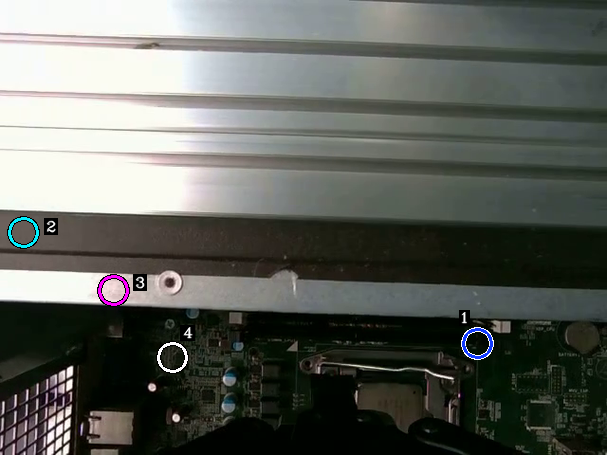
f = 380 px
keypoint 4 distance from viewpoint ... 8.7 inches
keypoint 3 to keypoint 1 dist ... 8.3 inches
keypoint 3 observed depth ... 3.0 inches
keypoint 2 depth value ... 2.9 inches
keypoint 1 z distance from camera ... 8.7 inches
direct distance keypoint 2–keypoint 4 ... 6.5 inches
